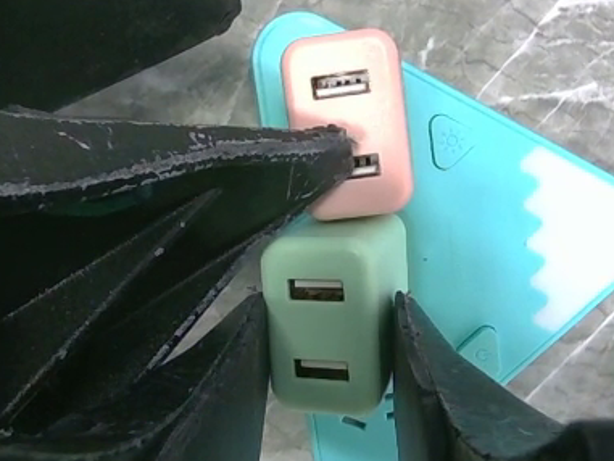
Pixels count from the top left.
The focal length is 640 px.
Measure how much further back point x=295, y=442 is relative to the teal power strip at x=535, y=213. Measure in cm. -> 4.2
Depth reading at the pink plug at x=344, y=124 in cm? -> 13.7
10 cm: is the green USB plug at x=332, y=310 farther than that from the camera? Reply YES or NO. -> YES
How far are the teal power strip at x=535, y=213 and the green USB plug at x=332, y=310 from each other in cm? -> 8.5
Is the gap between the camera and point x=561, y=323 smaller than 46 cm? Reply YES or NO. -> YES
